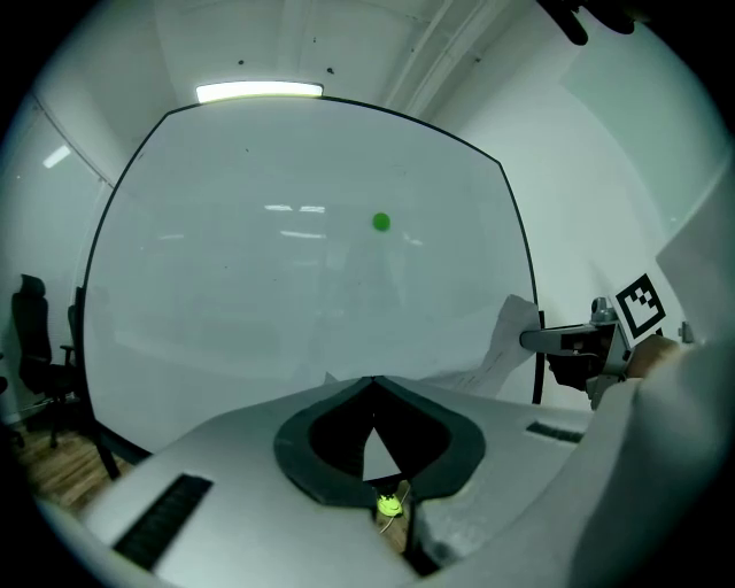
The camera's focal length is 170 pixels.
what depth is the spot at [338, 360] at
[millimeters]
Around 240 mm.
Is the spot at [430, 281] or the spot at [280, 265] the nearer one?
The nearer one is the spot at [280, 265].
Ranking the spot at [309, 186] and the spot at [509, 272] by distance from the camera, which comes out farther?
The more distant is the spot at [509, 272].
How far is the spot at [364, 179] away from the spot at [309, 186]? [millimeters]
Around 105 mm, point to point.
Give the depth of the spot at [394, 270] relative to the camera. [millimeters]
Looks like 284 mm.
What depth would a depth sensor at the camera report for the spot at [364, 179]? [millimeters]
298 mm, roughly.
